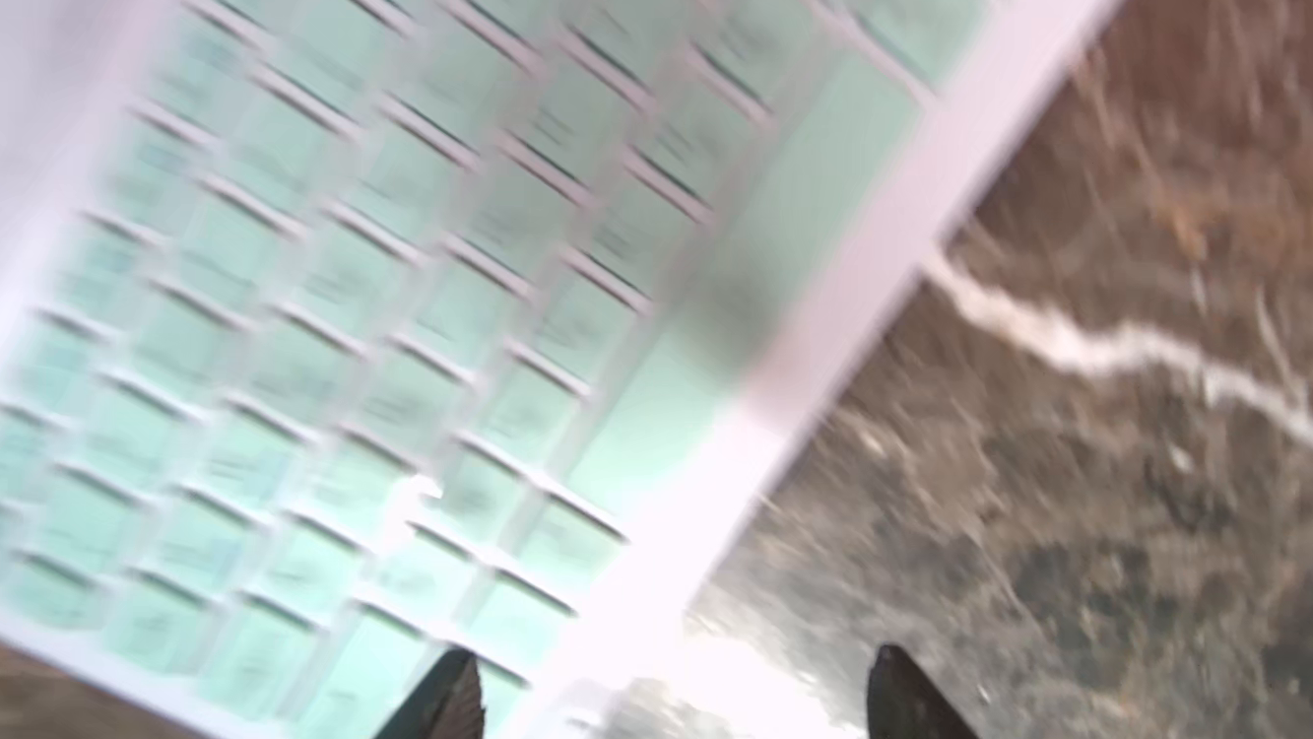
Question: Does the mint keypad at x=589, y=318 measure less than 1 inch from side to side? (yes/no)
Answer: yes

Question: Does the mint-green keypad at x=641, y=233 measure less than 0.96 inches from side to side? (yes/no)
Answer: yes

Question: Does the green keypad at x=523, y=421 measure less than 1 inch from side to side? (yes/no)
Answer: yes

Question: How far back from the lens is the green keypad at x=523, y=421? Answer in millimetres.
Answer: about 118 millimetres

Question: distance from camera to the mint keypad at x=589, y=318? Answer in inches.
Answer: about 4.5 inches

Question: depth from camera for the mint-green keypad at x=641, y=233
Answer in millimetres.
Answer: about 112 millimetres

